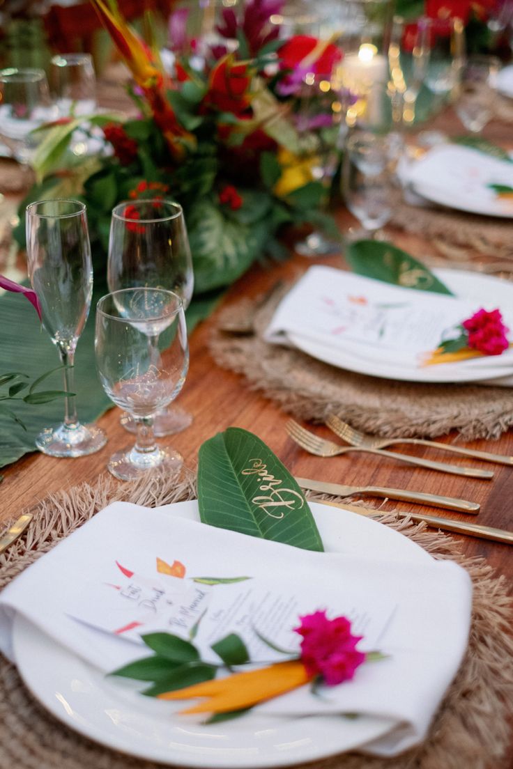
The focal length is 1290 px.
the blurred glassware in background near (155, 267) real-world length:
8.2 inches
sensor-to-wine glass near (63, 306) distance:
41.5 inches
the blurred glassware in background near (155, 267) real width:
2.9 inches
which bigger the wine glass near (63, 306) or the orange bird of paradise petal near (243, 687):
the wine glass
